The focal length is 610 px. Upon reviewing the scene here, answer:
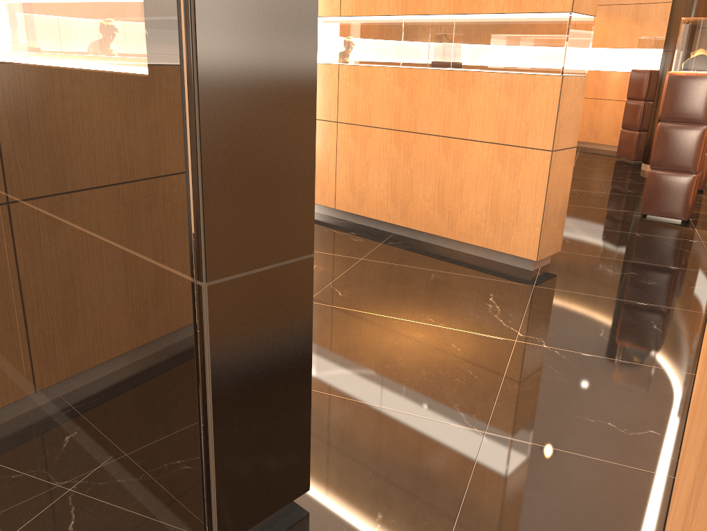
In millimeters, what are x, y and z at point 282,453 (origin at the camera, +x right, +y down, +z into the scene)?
(-233, 620, 2017)

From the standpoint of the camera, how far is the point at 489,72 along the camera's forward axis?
181 inches

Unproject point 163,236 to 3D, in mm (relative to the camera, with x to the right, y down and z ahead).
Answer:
(-465, -70, 1497)

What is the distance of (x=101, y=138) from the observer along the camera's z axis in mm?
1299

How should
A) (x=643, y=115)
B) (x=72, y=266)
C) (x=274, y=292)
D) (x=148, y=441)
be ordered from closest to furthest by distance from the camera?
(x=72, y=266)
(x=148, y=441)
(x=274, y=292)
(x=643, y=115)

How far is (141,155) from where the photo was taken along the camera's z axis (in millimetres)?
1393

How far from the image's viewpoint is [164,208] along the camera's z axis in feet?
4.87

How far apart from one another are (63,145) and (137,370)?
1.90 feet

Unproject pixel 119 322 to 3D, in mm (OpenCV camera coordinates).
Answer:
(-550, 134, 1436)

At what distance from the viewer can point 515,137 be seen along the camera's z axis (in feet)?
14.9

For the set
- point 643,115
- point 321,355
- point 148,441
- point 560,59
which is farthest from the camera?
point 643,115

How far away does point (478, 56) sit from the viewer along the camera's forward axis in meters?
4.62

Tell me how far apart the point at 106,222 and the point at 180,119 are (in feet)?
1.01

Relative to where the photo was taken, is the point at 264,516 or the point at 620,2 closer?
the point at 264,516

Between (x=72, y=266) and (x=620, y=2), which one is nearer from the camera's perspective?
(x=72, y=266)

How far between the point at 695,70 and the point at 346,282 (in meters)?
4.31

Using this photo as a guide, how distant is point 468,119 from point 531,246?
43.5 inches

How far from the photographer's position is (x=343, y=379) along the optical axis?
3.04 m

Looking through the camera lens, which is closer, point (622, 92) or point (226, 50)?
point (226, 50)

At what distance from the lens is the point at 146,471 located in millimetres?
1611

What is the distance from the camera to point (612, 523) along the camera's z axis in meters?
2.15

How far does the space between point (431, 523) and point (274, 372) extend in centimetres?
79

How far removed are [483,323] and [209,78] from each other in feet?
8.80
